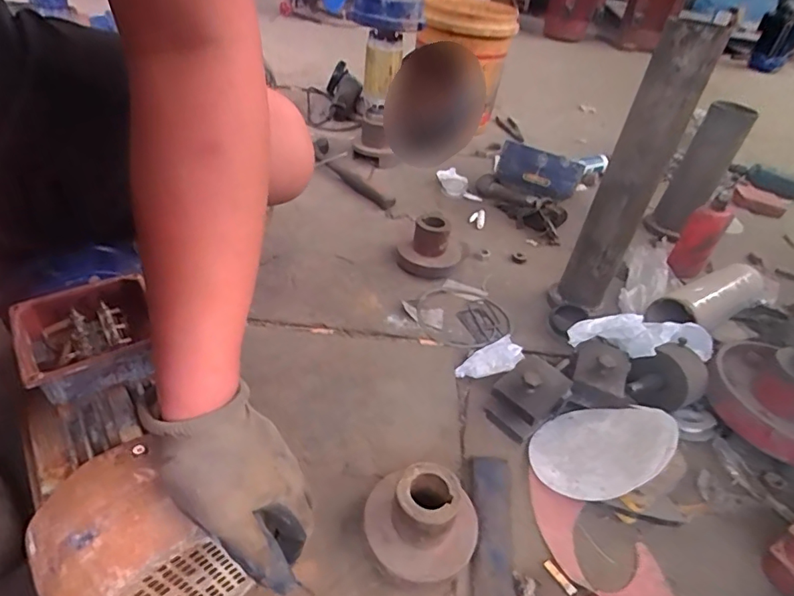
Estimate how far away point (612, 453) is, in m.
0.591
